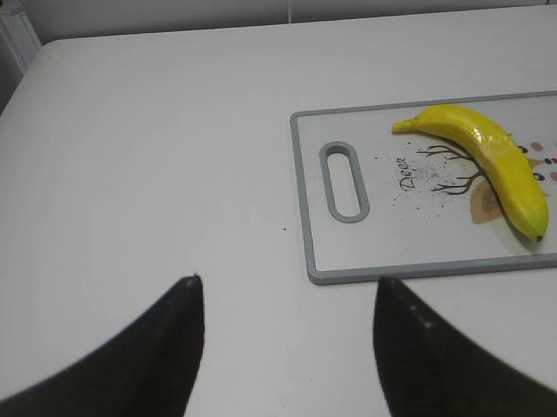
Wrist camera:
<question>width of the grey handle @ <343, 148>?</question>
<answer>4 cm</answer>
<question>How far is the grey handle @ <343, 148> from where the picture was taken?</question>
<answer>47 cm</answer>
